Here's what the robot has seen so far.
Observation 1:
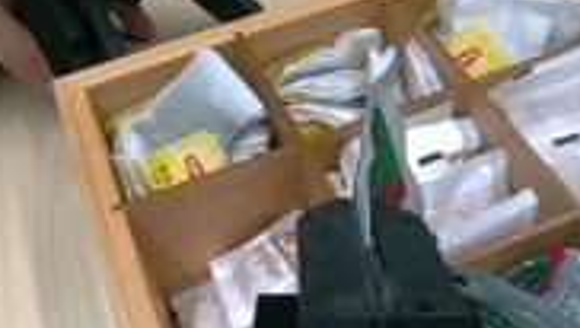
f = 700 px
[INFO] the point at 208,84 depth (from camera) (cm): 27.7
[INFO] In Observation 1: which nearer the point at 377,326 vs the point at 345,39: point at 377,326
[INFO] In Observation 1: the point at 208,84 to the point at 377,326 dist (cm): 20.8
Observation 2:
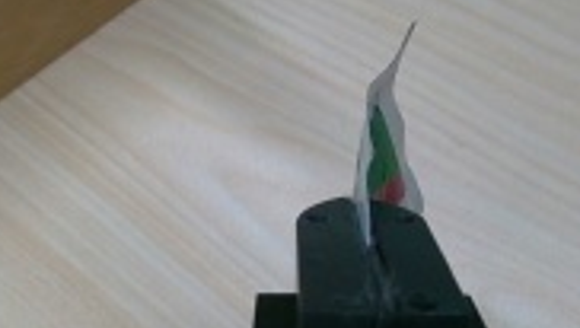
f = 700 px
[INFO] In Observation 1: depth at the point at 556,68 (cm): 27.2
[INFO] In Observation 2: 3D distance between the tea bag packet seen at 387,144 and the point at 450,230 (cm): 8.7
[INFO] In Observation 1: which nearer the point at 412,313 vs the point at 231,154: point at 412,313
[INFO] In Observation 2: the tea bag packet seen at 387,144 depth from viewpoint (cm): 12.9
